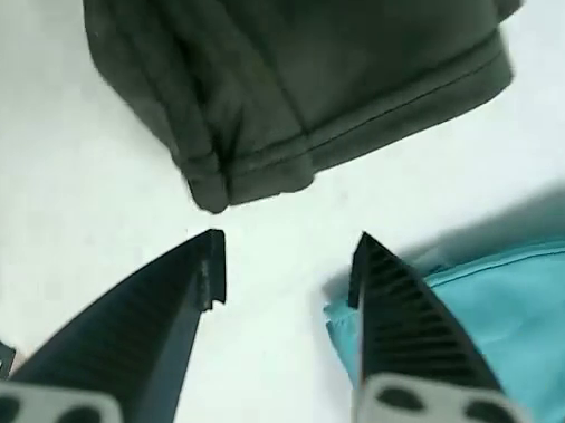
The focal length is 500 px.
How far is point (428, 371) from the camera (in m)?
0.084
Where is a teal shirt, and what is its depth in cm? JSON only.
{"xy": [486, 298], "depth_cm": 21.6}
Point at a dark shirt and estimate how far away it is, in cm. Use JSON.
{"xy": [296, 53], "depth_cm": 18.1}
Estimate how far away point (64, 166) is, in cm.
20.8
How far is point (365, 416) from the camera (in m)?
0.072
